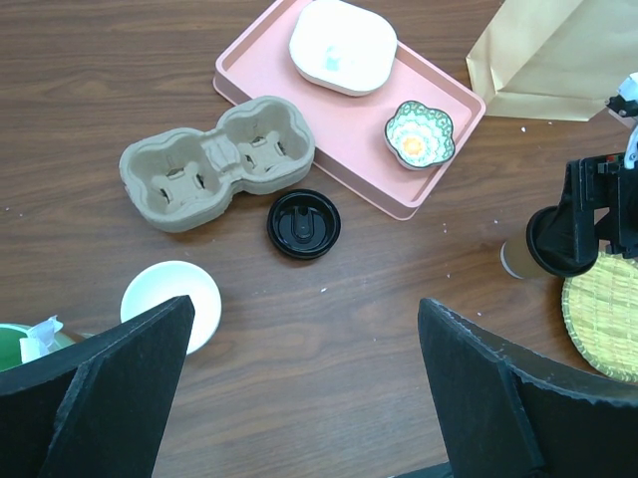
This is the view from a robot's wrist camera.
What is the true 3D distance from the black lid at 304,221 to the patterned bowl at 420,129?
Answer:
Approx. 21.8 cm
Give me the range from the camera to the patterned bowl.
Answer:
Approx. 55.2 cm
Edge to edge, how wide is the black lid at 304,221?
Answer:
Approx. 9.0 cm
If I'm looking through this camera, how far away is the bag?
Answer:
Approx. 50.1 cm
